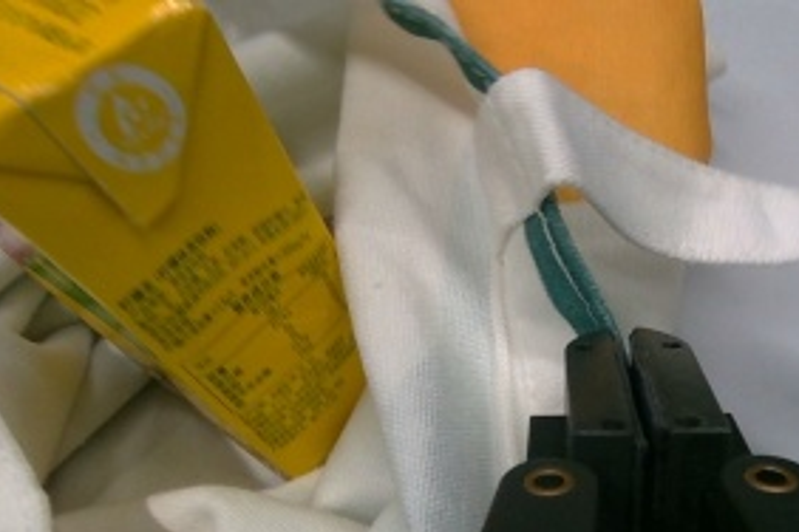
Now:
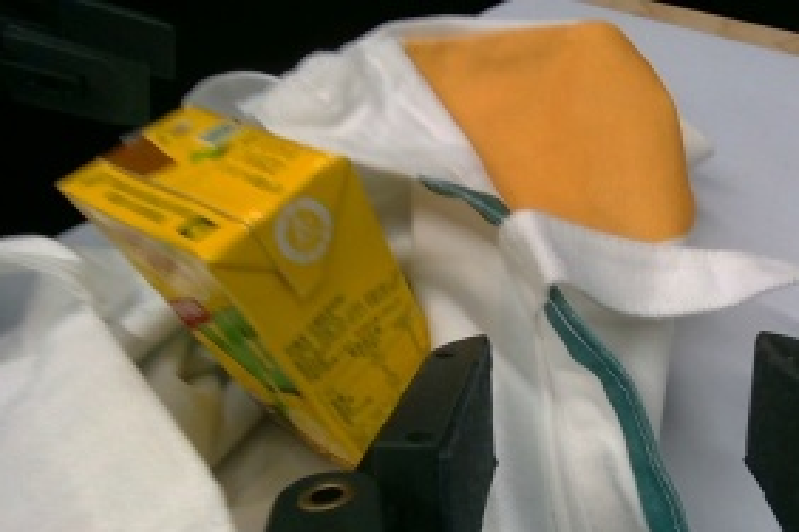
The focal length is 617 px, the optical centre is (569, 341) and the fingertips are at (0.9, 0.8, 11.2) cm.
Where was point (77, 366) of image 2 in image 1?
out of view
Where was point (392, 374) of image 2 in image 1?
[300, 338]
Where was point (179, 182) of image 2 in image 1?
out of view
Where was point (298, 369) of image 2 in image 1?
[146, 331]
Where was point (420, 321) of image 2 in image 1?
[335, 262]
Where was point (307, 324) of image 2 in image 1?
[156, 265]
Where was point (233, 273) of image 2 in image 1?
[0, 178]
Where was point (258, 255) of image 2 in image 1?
[47, 151]
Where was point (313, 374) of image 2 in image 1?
[171, 339]
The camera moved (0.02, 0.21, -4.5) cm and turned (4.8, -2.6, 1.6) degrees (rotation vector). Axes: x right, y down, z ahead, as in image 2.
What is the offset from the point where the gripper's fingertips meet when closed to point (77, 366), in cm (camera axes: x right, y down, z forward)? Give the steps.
Same point in image 1: out of view, so can't triangulate
Estimated depth ≈ 17.1 cm
Right of the camera ≈ -13.8 cm
Down from the camera ≈ 0.7 cm
From the fingertips = (right, down, depth) − fingertips = (-13.8, 0.7, 17.1) − (0.9, 0.8, 11.2) = (-14.7, -0.1, 5.9) cm
Between the fingers? no
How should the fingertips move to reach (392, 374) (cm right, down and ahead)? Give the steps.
Same point in image 1: (300, 338)
Lens distortion: small
With the camera's turn undone = (300, 338) rotated by (-4.8, 2.6, -1.6) degrees = (333, 396)
Shift in x = 333 − 392 = -59 px
Pixels from centre = 333 − 569 = -236 px
Depth = (focal length × move right − pixels from centre × move ahead) / shift = (617 × 0.02 − (-236) × (-4.5)) / (-59) = (12.34 − 1062) / (-59) = -1049.66 / (-59) = 17.8 cm
Right of the camera = (x − centre x) × depth / focal length = (392 − 569) × 17.8 / 617 = -5.1 cm
Down from the camera = (y − centre y) × depth / focal length = (374 − 341) × 17.8 / 617 = 1.0 cm
From the fingertips = (right, down, depth) − fingertips = (-5.1, 1.0, 17.8) − (0.9, 0.8, 11.2) = (-6.0, 0.2, 6.6) cm
Between the fingers? no
